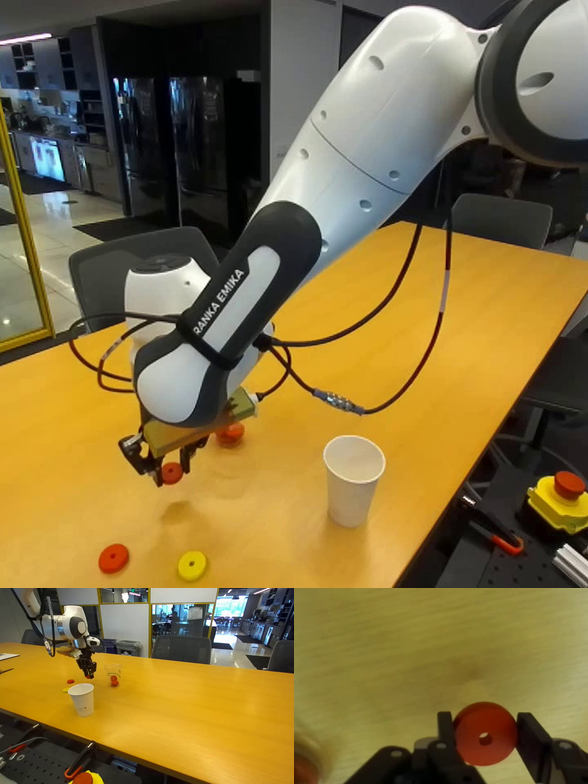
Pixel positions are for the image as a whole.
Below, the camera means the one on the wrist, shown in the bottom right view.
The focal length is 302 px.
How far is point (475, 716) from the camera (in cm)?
15.4
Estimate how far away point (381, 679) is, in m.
0.199
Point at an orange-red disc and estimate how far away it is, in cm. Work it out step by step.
Position in the image: (479, 726)
Endpoints: (481, 702), (490, 765)
Span in the image = sqrt((490 - 481)^2 + (765 - 702)^2) = 64 px
Physical span ≈ 3.6 cm
Distance from the camera = focal length * physical span / span in the image = 302 * 3.6 / 64 = 17.0 cm
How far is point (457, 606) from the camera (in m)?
0.181
